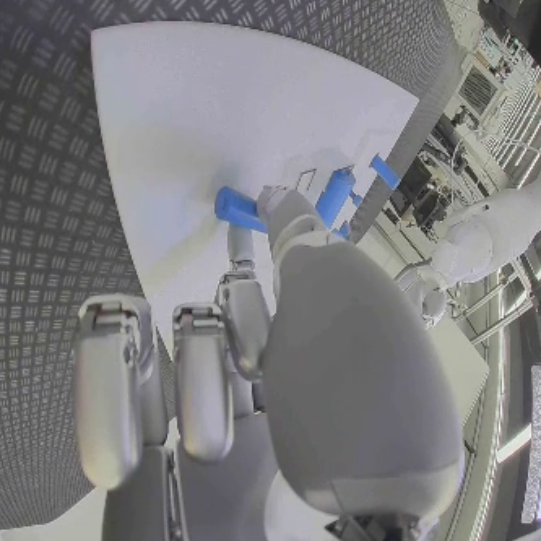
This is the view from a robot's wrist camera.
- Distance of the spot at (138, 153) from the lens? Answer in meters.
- 0.077 m
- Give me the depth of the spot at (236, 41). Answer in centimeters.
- 7.3 cm
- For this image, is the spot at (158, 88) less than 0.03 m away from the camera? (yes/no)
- No
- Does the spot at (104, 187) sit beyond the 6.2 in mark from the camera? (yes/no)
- No
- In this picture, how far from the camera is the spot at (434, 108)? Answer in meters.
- 0.362 m
